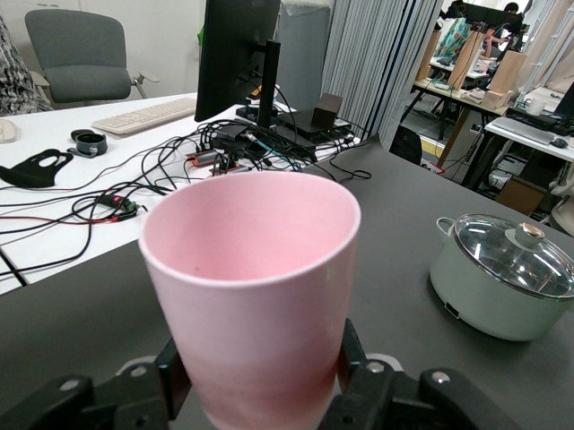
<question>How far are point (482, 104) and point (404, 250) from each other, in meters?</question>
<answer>1.957</answer>
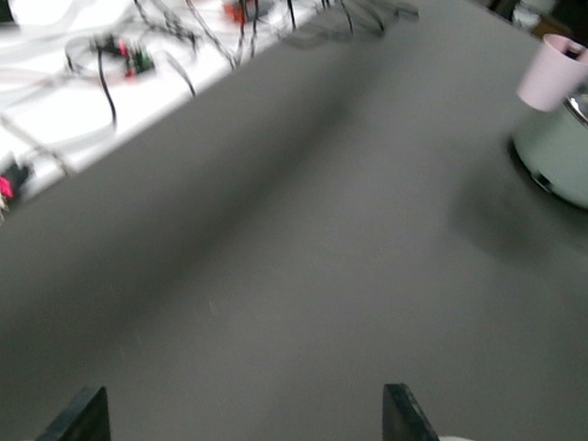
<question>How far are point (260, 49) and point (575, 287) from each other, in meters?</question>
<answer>0.654</answer>
